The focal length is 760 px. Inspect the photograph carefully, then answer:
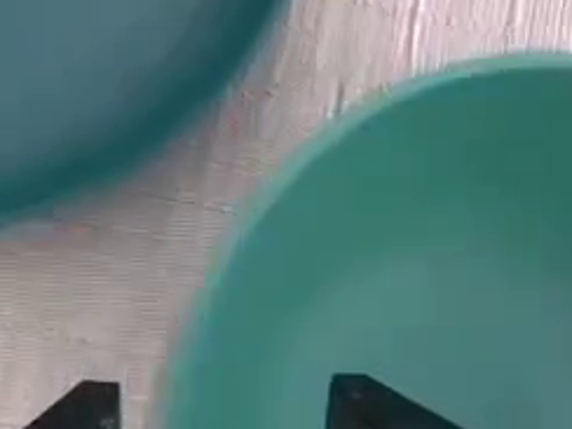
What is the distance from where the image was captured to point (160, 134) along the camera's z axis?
0.681 ft

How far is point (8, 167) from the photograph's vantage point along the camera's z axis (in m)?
0.198

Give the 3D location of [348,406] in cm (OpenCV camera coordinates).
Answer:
(0.8, 2.4, 9.8)

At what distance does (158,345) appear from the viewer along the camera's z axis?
0.671 feet

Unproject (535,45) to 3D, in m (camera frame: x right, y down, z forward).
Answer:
(0.073, -0.050, 0.249)

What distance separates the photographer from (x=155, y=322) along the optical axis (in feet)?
0.676

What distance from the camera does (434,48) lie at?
24.2 cm

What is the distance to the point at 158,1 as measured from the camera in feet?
0.714

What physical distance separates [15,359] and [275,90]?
10.7 cm

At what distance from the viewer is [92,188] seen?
20.0cm

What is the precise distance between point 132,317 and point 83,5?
0.291 ft

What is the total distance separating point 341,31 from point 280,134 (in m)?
0.038

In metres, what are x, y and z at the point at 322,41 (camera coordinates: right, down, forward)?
(0.010, -0.051, 0.235)

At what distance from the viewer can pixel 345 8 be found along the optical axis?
0.785ft

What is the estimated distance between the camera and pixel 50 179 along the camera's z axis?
19.9 cm
